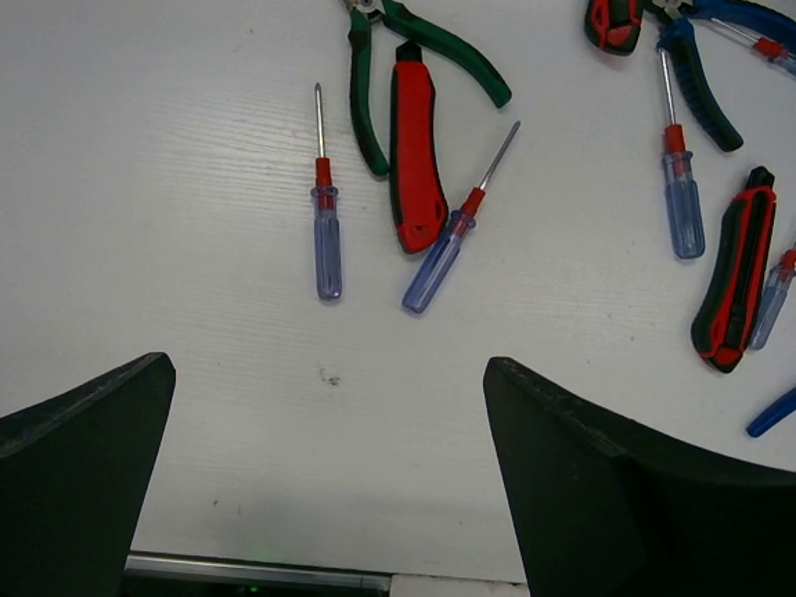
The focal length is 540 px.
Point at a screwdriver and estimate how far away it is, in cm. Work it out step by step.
Location: (440, 258)
Edges: (410, 309), (520, 123)
Span in the image = sqrt((520 - 410)^2 + (309 - 123)^2) = 216 px
Physical span ≈ 16.5 cm
Depth = focal length * physical span / span in the image = 540 * 16.5 / 216 = 41.2 cm
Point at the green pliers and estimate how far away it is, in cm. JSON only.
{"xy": [370, 6], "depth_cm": 39.2}
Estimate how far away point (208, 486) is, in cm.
38.8
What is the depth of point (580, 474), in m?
0.089
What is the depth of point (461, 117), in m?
0.406
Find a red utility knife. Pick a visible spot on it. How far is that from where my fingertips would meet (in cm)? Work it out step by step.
Where the fingertips would meet: at (326, 366), depth ≈ 14.9 cm
Red utility knife: at (415, 189), depth ≈ 38.3 cm
Forward = object depth - fingertip depth = 38.3 - 14.9 = 23.4 cm
Right of the fingertips ≈ 5.4 cm
Down from the fingertips ≈ -9.9 cm
Straight-line distance = sqrt(forward^2 + right^2 + down^2) = sqrt(23.4^2 + 5.4^2 + (-9.9)^2) = 26.0 cm
